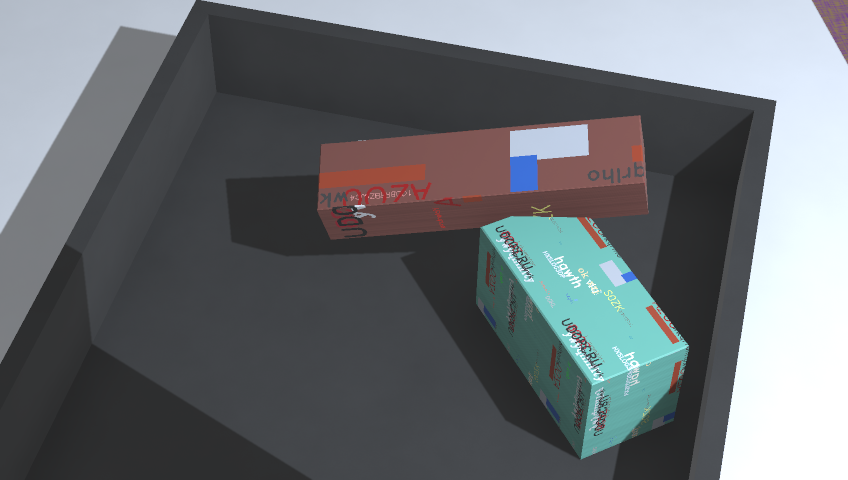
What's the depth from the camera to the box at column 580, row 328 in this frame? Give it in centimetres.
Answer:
Somewhere near 93.3 cm.
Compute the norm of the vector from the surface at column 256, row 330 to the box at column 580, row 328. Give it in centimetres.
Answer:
Somewhere around 21.4 cm.
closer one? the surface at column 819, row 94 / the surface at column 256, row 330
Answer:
The surface at column 256, row 330 is closer to the camera.
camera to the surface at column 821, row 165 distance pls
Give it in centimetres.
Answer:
113.5 cm from the camera.
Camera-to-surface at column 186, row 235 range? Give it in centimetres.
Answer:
I'd say 107.5 cm.
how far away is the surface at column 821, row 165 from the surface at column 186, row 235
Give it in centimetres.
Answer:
Roughly 44.0 cm in a straight line.
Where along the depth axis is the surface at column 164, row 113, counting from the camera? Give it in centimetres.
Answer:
About 106.6 cm.
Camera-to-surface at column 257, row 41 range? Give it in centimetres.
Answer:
Depth: 112.4 cm.
